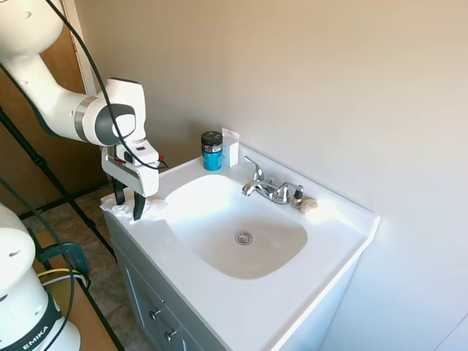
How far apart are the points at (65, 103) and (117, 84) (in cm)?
10.6
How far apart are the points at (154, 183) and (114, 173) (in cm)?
13.8
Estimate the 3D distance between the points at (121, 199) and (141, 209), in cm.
9.3
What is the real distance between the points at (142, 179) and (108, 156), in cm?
16.0
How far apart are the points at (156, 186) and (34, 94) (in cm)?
29.6
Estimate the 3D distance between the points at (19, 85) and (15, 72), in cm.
3.7
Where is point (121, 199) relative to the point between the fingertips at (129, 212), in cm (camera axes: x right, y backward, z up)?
-2.8, -1.2, 3.3
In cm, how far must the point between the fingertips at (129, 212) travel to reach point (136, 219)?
4.9
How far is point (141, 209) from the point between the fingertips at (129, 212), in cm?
6.2
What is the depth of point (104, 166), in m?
0.770
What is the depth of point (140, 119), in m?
0.657
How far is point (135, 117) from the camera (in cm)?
61.7
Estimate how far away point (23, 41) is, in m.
0.385
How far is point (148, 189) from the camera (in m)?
0.671
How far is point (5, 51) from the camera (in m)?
0.413
